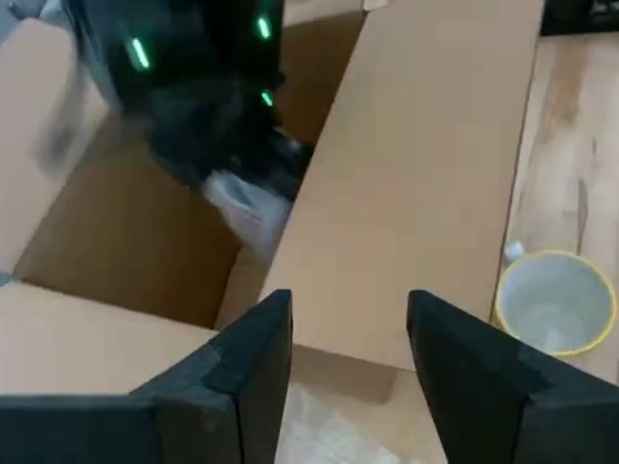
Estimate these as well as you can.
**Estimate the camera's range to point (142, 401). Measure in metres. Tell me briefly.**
The range from the camera to point (142, 401) is 0.034m.

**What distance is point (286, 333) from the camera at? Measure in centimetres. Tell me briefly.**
From the lens, point (286, 333) is about 9.0cm away.

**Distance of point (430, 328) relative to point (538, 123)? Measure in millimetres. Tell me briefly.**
From point (538, 123) to point (430, 328) it is 529mm.

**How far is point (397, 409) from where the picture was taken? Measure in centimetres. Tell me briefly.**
Point (397, 409) sits 43.2cm from the camera.

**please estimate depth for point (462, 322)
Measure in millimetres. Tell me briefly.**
The z-distance from the camera to point (462, 322) is 83mm.

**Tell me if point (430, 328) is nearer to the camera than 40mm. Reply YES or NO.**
NO

